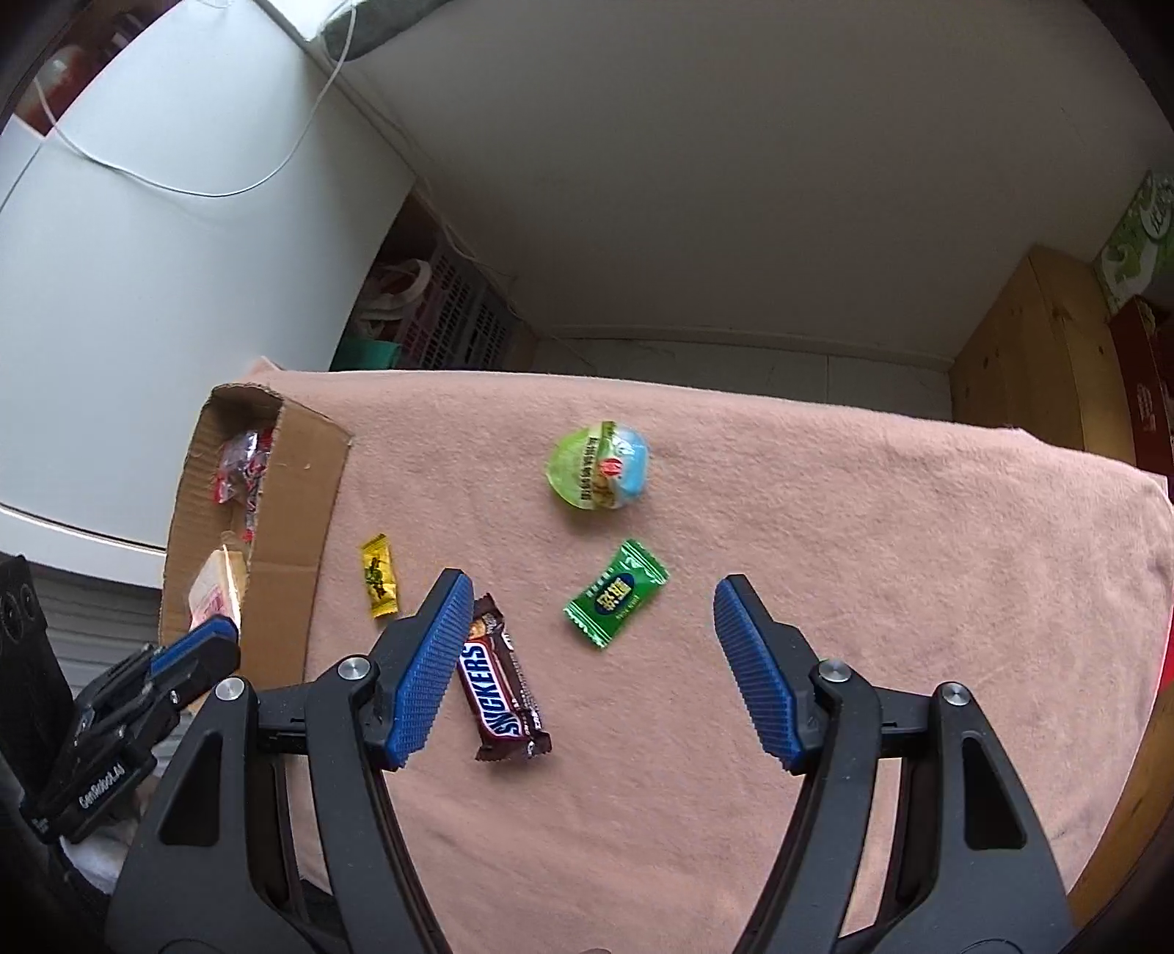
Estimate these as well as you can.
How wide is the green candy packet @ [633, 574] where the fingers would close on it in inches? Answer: My estimate is 0.8 inches.
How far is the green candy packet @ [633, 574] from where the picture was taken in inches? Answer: About 7.6 inches from the camera.
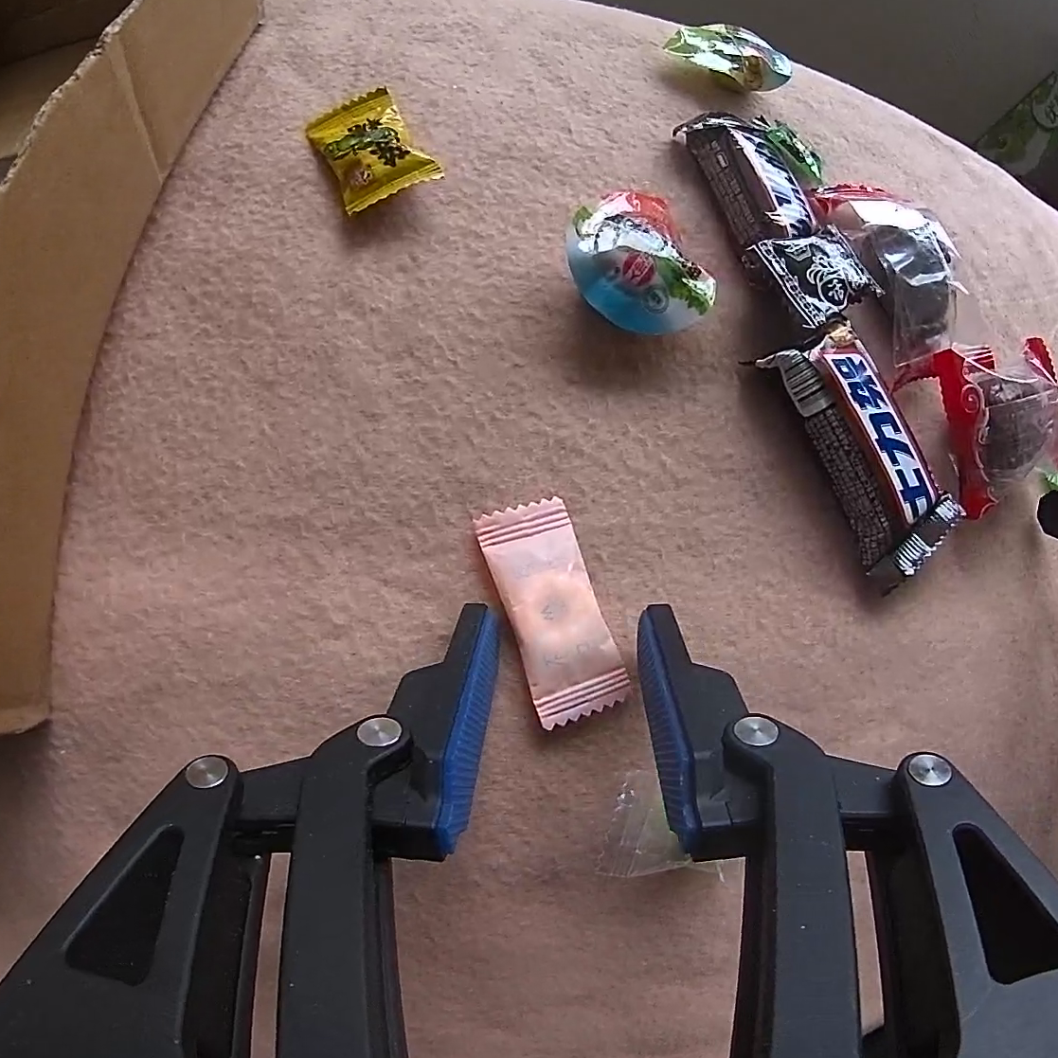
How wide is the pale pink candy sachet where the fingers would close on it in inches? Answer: My estimate is 0.8 inches.
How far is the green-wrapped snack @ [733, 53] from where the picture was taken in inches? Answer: About 6.9 inches from the camera.
